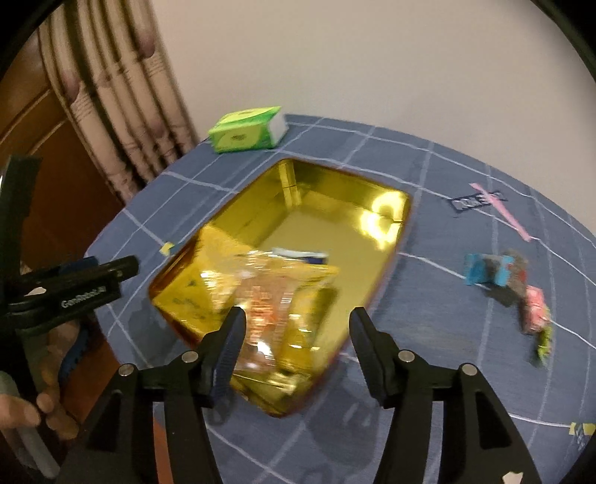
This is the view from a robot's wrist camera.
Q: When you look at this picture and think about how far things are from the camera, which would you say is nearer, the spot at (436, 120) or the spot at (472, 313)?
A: the spot at (472, 313)
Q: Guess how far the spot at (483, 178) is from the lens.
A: 28.9 cm
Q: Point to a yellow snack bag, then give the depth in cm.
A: (194, 294), 17.7 cm
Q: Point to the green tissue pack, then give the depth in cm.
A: (248, 130), 37.5 cm
